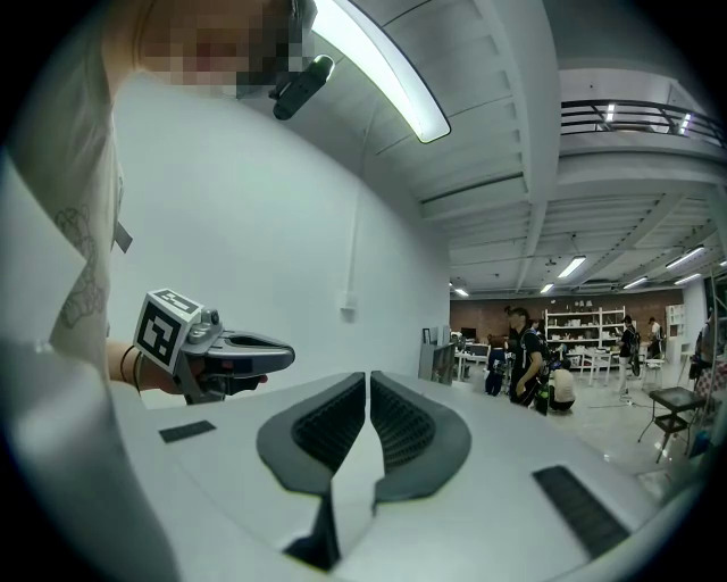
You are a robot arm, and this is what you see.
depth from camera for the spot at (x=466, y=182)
Estimated at 1.41 metres.
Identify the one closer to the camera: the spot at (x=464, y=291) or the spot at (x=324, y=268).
The spot at (x=324, y=268).
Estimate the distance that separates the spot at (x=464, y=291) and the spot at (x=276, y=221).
Looks like 5.51 metres.
